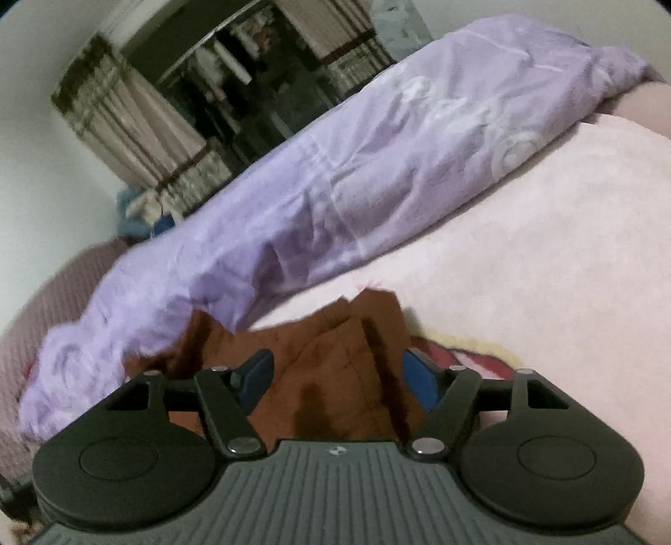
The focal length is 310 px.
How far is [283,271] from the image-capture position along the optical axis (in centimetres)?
35.8

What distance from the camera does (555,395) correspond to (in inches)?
2.68

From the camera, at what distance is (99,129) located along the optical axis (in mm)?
1821

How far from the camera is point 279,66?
2460mm

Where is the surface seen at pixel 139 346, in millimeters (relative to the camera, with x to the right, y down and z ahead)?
(-363, 121, 484)

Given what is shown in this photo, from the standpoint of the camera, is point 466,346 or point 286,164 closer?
point 466,346

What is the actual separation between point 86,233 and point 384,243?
2612mm

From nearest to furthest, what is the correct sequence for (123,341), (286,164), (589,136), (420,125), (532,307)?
(532,307) → (589,136) → (420,125) → (286,164) → (123,341)

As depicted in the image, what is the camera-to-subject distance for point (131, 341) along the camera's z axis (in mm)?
489

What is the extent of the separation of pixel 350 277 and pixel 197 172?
85.79 inches

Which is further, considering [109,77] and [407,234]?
[109,77]

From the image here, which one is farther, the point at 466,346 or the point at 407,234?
the point at 407,234

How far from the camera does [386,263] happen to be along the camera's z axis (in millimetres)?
302

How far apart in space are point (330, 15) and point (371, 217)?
7.337ft

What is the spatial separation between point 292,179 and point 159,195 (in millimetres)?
2122

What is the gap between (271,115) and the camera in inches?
111.37

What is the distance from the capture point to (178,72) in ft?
7.198

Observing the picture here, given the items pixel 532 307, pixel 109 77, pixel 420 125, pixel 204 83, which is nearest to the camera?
pixel 532 307

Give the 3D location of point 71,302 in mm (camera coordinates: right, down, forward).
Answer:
(-1533, 126, 1317)

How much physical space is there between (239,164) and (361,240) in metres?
2.436

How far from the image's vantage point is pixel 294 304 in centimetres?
35.5

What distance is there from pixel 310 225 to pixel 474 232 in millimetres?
173

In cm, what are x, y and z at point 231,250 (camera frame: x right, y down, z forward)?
(-13.9, -4.0, 39.4)
